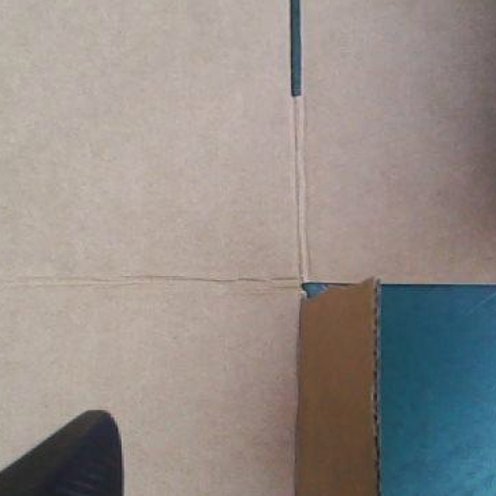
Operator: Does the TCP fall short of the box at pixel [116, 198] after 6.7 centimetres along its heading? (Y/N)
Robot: Y
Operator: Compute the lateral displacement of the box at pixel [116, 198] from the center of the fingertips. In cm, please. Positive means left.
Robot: 7.0
